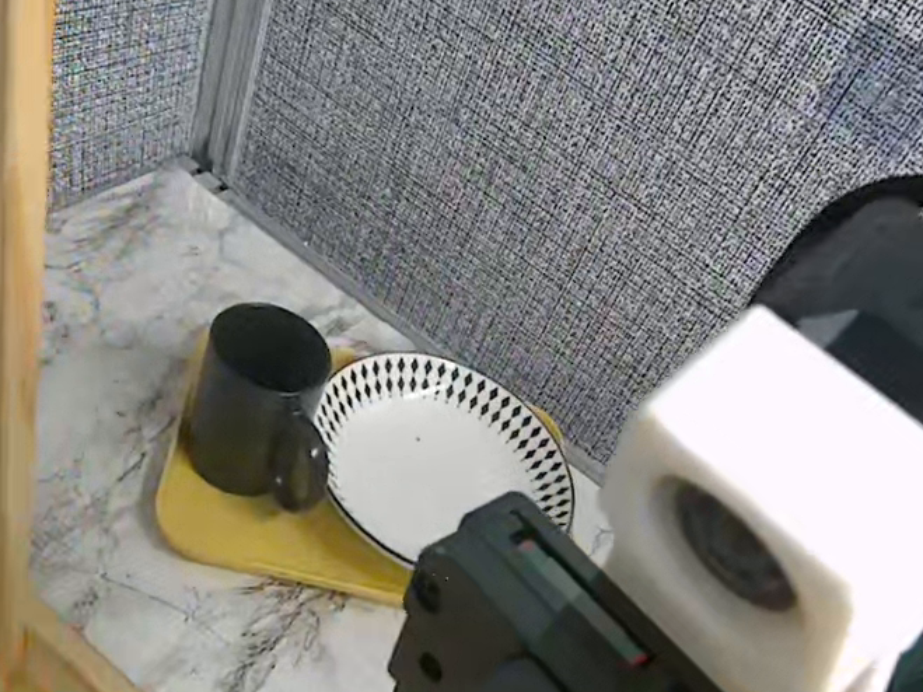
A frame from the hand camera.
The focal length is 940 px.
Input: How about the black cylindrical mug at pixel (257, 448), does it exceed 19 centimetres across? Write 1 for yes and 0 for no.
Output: 0
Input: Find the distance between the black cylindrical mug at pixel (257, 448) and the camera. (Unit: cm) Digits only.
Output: 59.9
